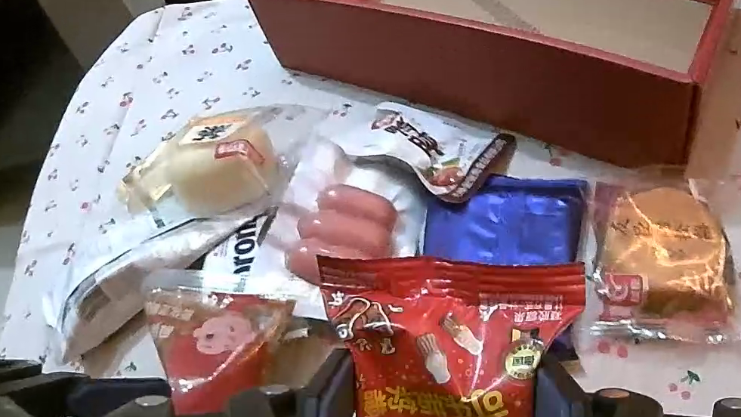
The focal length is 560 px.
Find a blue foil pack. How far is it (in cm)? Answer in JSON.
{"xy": [501, 223], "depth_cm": 26.0}
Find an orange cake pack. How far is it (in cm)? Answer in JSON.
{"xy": [661, 260], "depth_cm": 22.1}
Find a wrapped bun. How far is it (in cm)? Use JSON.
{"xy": [207, 170], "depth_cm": 26.5}
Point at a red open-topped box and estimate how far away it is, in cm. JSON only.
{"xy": [473, 72], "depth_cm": 28.6}
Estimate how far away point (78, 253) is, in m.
0.32
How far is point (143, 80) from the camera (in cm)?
41.8
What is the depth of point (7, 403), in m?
0.14
